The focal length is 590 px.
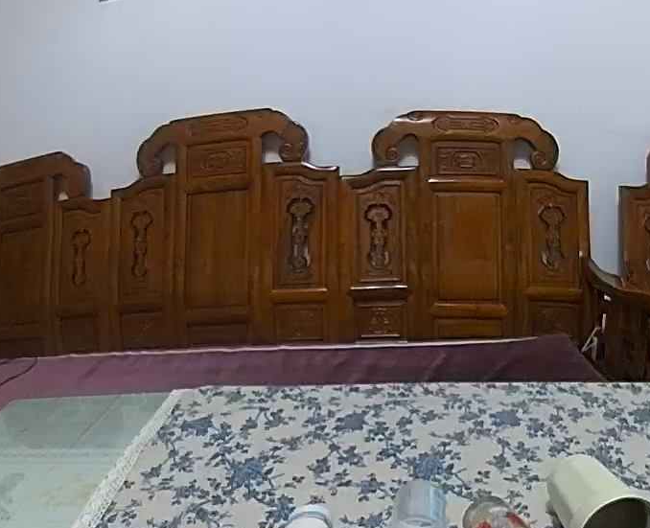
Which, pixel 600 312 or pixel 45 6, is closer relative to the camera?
pixel 600 312

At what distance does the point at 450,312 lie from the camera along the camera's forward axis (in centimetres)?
161.1

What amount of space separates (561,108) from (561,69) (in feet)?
0.413

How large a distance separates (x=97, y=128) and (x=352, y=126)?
2.679 feet

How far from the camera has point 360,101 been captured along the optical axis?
5.555ft

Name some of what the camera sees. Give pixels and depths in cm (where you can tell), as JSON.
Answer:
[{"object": "cream steel tumbler", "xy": [604, 517], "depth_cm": 48.4}, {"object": "clear plastic cup", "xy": [419, 519]}, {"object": "carved wooden sofa", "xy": [278, 283], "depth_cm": 168.5}]

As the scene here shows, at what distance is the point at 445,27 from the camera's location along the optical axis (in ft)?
5.384

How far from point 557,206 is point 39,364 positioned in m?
1.587

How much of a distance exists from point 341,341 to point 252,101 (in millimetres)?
771

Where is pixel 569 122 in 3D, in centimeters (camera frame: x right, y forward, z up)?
(68.9, 161.6, 45.5)

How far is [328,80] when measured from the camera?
1700 millimetres

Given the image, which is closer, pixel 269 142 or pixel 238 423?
pixel 238 423

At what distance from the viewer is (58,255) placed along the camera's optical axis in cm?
178.8

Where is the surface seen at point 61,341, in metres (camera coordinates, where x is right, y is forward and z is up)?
(-0.851, 1.764, -0.196)

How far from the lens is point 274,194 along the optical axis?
1.706 m

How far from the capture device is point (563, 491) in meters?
0.523

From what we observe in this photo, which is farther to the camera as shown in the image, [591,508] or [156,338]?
[156,338]

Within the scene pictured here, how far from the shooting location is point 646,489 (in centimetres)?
60.2
